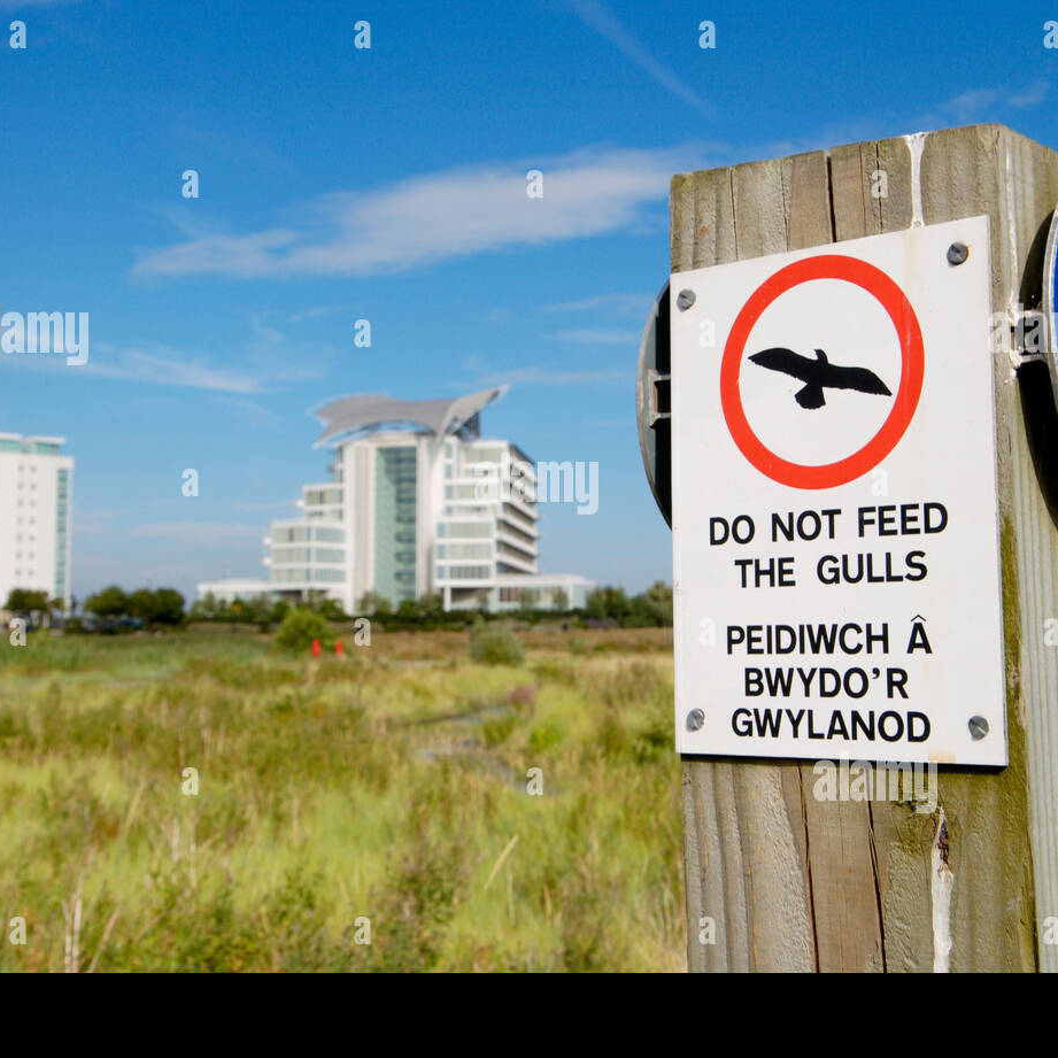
- How far is the white sign at pixel 836,503 from pixel 703,205?
[1] 303 mm
[2] 153 mm
[3] 77 mm
[4] 39 mm
- 2
- the white sign at pixel 836,503 further than 1300 mm from cam
[1] Yes
[2] No
- 2
- Checking: how far is pixel 987,437 from my camera right now?
[1] 836 mm
[2] 345 mm
[3] 537 mm
[4] 1301 mm
- 3
- What's the z-distance of pixel 703,205 from the camera?
[1] 383 mm
[2] 621 mm
[3] 236 mm
- 2
- Estimate depth: pixel 904,854.
[1] 543 mm
[2] 277 mm
- 1
- i need the depth for pixel 693,608
[1] 597 mm
[2] 997 mm
- 1
